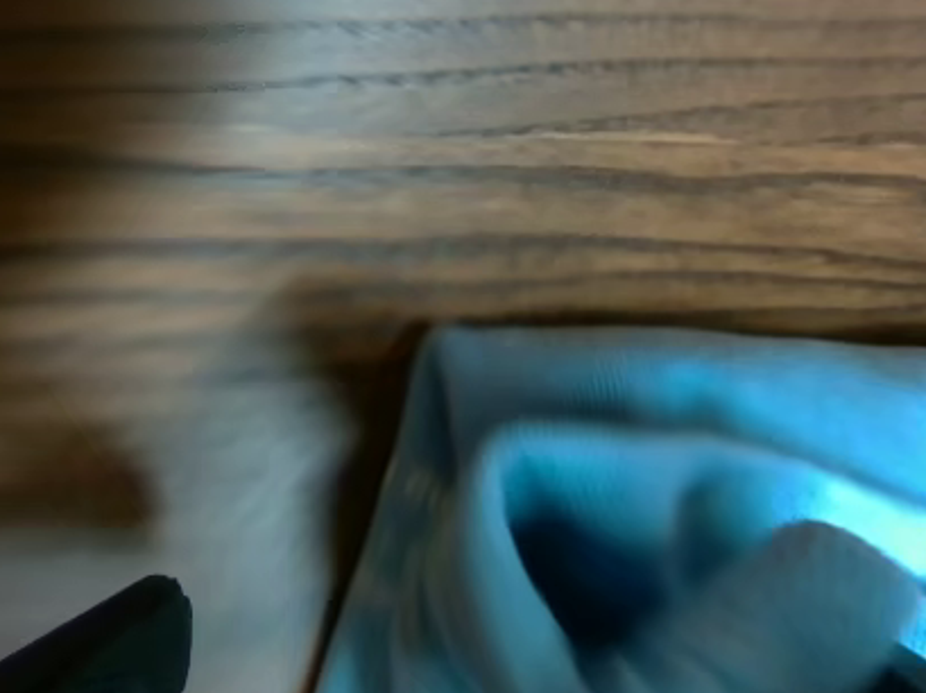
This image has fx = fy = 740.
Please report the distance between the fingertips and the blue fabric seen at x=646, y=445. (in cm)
3.6 cm.
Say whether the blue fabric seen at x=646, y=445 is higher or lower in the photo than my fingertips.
Higher.
